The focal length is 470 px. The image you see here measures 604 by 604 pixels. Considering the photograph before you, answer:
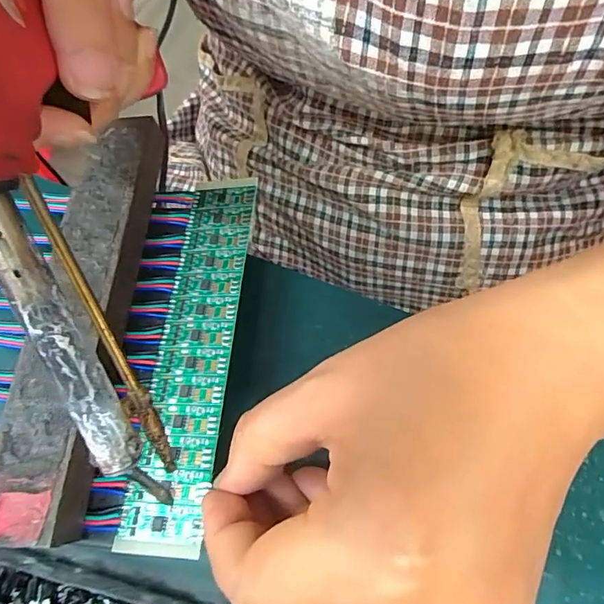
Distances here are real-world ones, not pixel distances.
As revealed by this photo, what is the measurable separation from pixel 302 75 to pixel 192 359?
0.427 ft

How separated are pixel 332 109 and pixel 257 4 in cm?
7.4

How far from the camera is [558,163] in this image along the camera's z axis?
223mm

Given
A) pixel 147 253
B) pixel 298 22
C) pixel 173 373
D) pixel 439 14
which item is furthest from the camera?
pixel 147 253

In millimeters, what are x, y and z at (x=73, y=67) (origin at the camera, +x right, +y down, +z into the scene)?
(-72, -74, 151)

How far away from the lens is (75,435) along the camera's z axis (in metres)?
0.170

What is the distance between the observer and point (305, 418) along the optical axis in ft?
0.457

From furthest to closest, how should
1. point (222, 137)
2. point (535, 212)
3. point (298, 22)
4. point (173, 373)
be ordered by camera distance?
point (222, 137)
point (535, 212)
point (173, 373)
point (298, 22)

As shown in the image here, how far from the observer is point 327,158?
0.271 metres

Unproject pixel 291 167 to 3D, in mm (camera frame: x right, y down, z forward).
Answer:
(-6, -77, 269)

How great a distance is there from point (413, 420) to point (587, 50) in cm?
12.1

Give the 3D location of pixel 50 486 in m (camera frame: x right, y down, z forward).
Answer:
(-0.085, 0.062, 0.162)

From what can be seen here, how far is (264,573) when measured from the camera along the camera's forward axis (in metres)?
0.112

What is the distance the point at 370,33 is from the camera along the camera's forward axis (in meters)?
0.156

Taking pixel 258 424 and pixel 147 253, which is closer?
pixel 258 424

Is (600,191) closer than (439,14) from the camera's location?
No

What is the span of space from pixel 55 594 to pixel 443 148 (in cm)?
24.7

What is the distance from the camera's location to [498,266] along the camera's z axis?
263mm

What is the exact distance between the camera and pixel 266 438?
14.5cm

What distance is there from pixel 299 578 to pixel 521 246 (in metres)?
0.211

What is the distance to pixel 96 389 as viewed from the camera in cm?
13.6

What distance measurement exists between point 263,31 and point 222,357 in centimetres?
13.1

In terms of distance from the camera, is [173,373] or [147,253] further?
[147,253]
